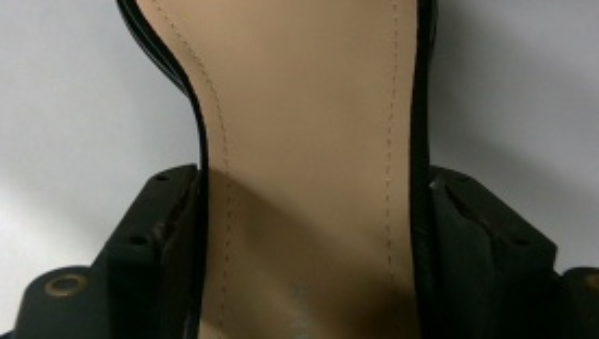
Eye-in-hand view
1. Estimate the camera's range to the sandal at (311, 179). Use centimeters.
9.1 centimeters.
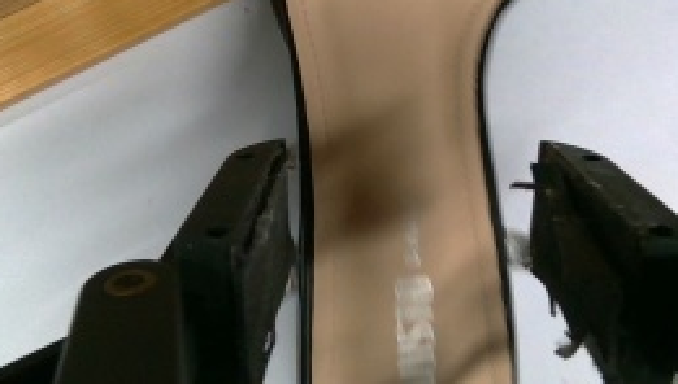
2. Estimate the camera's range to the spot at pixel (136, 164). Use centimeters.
17.5 centimeters.
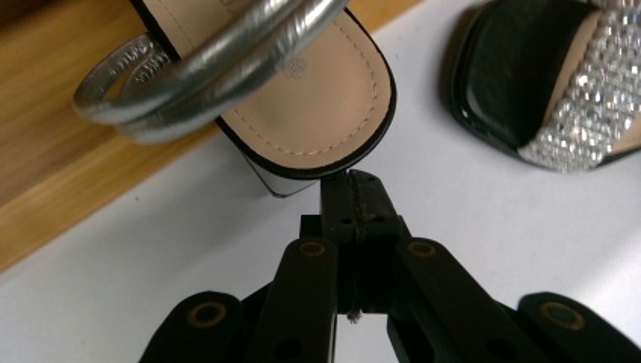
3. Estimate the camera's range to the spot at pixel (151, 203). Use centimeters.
14.7 centimeters.
